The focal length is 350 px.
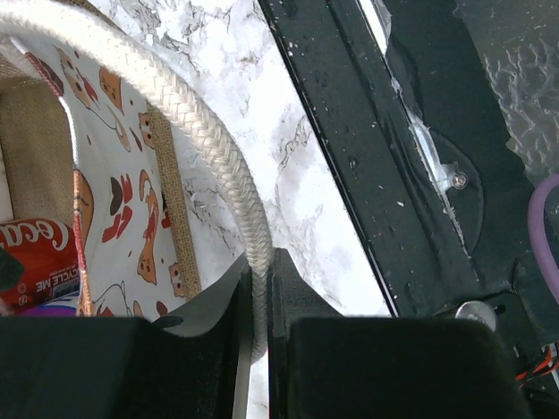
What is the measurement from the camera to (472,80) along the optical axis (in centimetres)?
24.8

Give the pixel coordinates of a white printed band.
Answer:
(117, 173)

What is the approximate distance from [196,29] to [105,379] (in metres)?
0.272

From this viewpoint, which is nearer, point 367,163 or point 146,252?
point 146,252

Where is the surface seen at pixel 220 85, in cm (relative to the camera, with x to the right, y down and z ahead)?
(-4.3, -9.0, 25.5)

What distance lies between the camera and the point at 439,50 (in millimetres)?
248

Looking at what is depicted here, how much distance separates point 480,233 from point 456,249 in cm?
2.0

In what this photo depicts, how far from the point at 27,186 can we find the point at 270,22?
0.214 meters

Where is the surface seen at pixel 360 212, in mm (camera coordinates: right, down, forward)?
(59, 2, 254)

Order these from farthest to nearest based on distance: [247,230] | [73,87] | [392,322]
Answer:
1. [73,87]
2. [247,230]
3. [392,322]

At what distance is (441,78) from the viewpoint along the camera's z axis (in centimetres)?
24.8

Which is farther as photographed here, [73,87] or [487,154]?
[487,154]

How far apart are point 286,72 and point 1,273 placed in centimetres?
20.7

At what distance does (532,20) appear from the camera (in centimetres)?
24.6

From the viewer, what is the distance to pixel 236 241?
0.256m

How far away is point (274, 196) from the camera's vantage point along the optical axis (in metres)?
0.255

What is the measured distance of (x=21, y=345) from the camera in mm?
32

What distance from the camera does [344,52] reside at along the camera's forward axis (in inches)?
9.94
